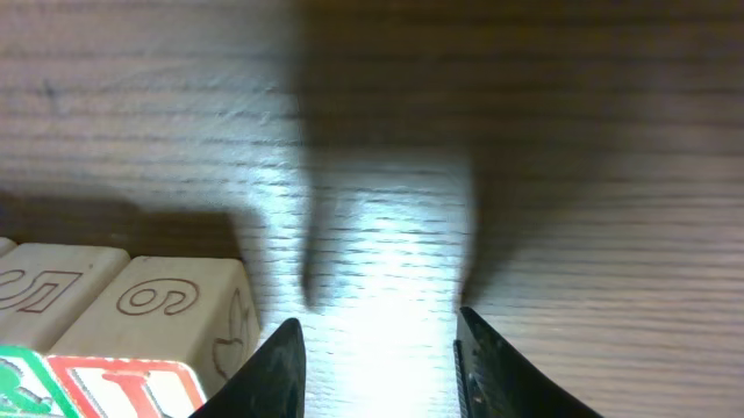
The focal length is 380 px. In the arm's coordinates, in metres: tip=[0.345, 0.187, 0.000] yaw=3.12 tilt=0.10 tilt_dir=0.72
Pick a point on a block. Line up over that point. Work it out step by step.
Block: at (55, 276)
Where the gripper would land: (370, 318)
Offset right in the image: about -0.072 m
Offset up in the image: about 0.020 m
Image right, in the arm's axes = (cos(yaw), sin(yaw)) = (cos(3.12), sin(3.12)) = (-1.000, 0.022)
Image up, in the arm's axes = (-sin(yaw), cos(yaw)) = (-0.022, -1.000)
Move = offset right * image right + offset up * image up = -0.072 * (-1.000, 0.022) + 0.020 * (-0.022, -1.000) = (0.072, -0.022) m
Target = tip + move = (0.345, 0.187) + (0.072, -0.022) = (0.417, 0.165) m
Distance to move = sqrt(0.072^2 + (-0.022)^2) = 0.075 m
Lined up to begin with (within 0.02 m)? 0.075 >= 0.02, so no
